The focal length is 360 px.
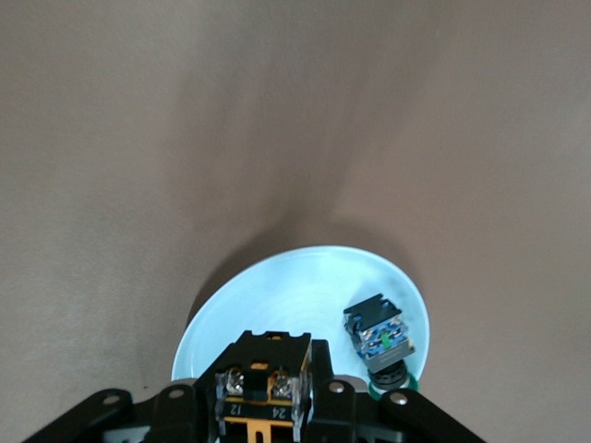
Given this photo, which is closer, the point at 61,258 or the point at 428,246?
the point at 61,258

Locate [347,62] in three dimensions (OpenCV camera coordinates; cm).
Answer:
(2.9, -9.6, 20.9)

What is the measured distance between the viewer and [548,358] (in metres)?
0.343

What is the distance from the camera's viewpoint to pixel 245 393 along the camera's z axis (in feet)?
0.384

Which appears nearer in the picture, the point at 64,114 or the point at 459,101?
the point at 64,114

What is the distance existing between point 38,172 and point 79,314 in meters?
0.085

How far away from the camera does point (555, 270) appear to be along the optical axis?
30.9cm

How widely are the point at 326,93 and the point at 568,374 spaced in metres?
0.374

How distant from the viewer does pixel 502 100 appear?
24.4cm

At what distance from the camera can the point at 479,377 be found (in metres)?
0.325

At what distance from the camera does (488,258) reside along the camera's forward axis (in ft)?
0.932

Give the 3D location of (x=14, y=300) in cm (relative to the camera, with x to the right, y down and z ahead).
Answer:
(-15.9, 4.2, 19.9)

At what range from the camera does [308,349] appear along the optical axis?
13.7cm

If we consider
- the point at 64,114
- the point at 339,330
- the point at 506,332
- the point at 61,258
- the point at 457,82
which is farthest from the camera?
the point at 506,332

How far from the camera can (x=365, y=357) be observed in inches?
9.61

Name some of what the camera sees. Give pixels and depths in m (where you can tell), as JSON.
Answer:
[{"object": "orange switch", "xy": [262, 374], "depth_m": 0.116}, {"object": "pale blue plate", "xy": [287, 295], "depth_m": 0.240}, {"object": "green cap", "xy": [411, 383]}]

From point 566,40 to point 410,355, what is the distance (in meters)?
0.249

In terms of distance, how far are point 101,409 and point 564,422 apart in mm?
470
